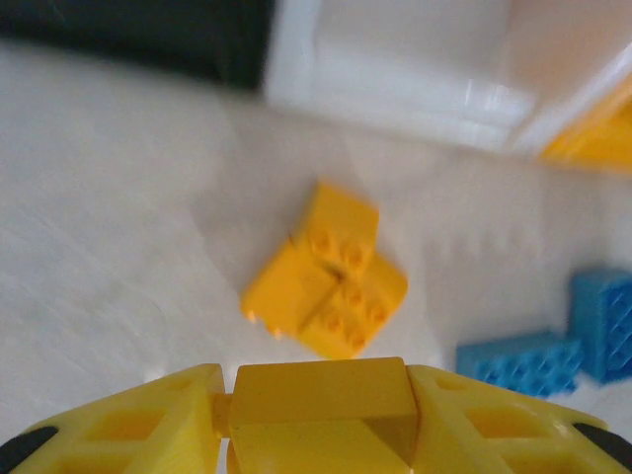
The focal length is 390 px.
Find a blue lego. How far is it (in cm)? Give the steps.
Location: (536, 364)
Opposite edges: (463, 345), (578, 372)
Size in the image = √((578 - 463)² + (372 - 345)²) = 118 px
Actual size ≈ 6.6 cm
Depth = focal length × actual size / size in the image = 390 × 6.6 / 118 = 21.8 cm
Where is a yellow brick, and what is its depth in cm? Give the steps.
Location: (339, 417)
Opposite edges: (229, 416), (417, 416)
Size in the image = 417 - 229 = 188 px
Actual size ≈ 3.7 cm
Depth = focal length × actual size / size in the image = 390 × 3.7 / 188 = 7.7 cm
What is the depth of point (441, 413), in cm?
6.7
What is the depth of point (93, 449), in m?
0.057
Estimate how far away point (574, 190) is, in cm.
21.4
